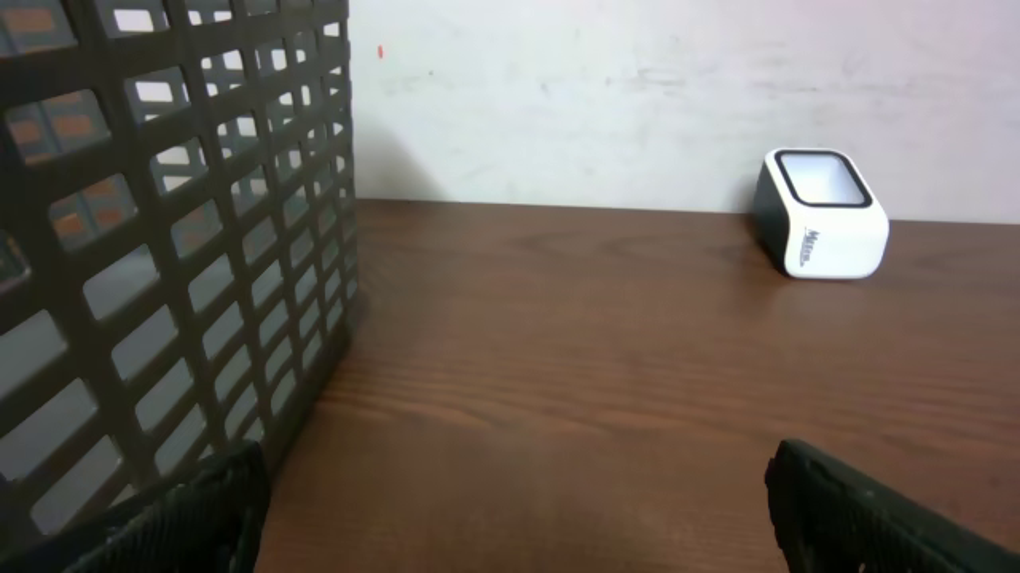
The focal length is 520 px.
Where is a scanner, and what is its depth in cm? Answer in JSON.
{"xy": [821, 234], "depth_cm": 46.0}
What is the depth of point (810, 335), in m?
0.41
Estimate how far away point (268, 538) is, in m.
0.26
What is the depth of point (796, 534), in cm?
8.2
